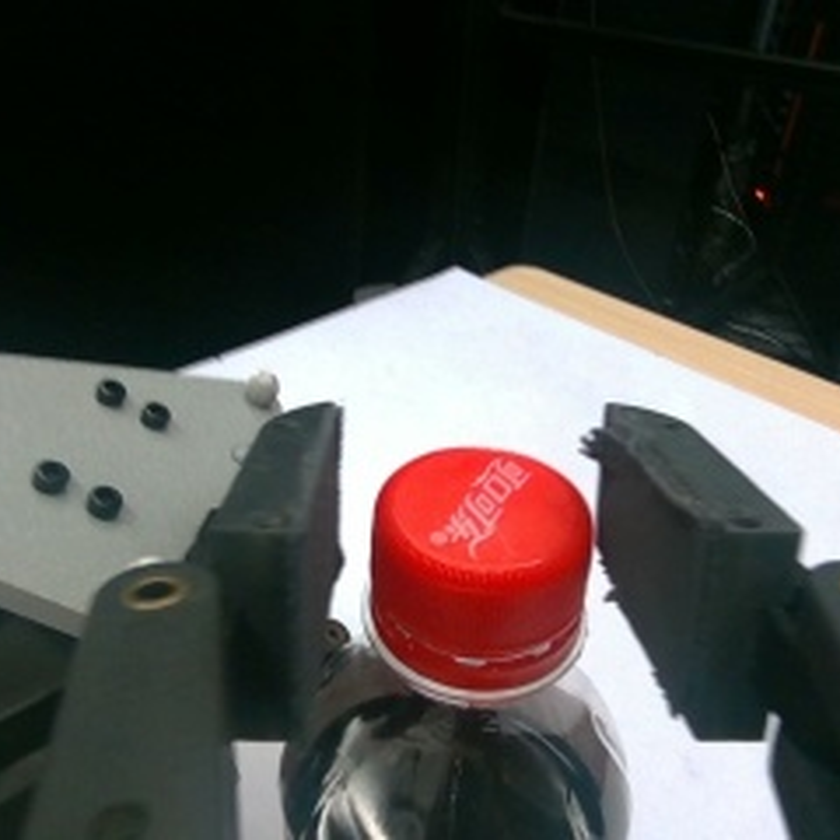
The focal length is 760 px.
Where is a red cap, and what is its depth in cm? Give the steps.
Pixel: (481, 551)
Edges: (473, 699), (486, 451)
Size in pixels = √((486 − 473)² + (699 − 451)²) = 248 px
True size ≈ 3.4 cm
Distance = focal length × true size / size in pixels = 760 × 3.4 / 248 = 10.4 cm
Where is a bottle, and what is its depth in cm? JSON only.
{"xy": [453, 743], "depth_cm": 10.3}
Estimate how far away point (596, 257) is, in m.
1.617
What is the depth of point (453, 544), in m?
0.096
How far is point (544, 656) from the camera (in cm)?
9.9
